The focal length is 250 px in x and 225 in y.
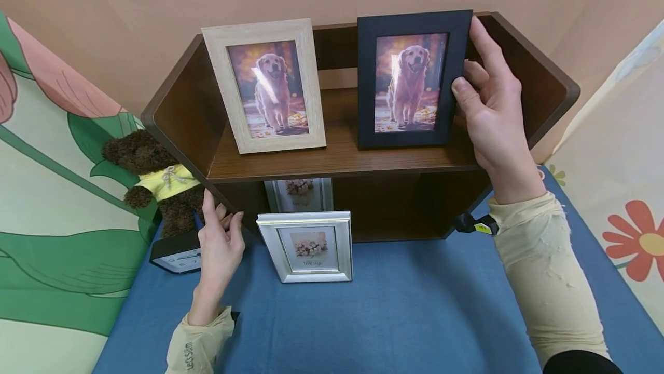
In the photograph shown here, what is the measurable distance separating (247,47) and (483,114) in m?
0.269

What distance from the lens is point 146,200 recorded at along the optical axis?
1.800ft

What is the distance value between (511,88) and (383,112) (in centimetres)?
13.1

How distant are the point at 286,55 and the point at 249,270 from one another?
47.1cm

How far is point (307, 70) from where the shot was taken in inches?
11.20

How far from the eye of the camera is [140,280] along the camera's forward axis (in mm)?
540

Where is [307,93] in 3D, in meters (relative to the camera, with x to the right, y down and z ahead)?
(-0.034, -0.124, 0.296)

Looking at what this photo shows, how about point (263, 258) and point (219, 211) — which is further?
point (263, 258)

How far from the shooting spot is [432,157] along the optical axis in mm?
322

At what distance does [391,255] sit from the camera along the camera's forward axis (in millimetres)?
549

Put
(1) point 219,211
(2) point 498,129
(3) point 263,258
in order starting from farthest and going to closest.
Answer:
(3) point 263,258, (1) point 219,211, (2) point 498,129

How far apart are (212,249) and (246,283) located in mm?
207

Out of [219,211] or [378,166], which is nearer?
[378,166]

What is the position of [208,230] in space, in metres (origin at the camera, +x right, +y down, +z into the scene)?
(-0.188, 0.071, 0.361)

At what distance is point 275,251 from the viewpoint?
1.466 feet

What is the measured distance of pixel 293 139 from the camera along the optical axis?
0.323m

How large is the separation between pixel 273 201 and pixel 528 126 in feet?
1.521

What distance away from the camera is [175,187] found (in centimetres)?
58.9

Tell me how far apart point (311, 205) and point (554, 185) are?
613 mm

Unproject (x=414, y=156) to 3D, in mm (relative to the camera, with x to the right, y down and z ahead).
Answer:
(103, -45, 325)

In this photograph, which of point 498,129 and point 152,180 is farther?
point 152,180

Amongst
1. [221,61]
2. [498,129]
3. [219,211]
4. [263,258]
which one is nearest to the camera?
[498,129]

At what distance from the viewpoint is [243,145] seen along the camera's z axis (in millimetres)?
324
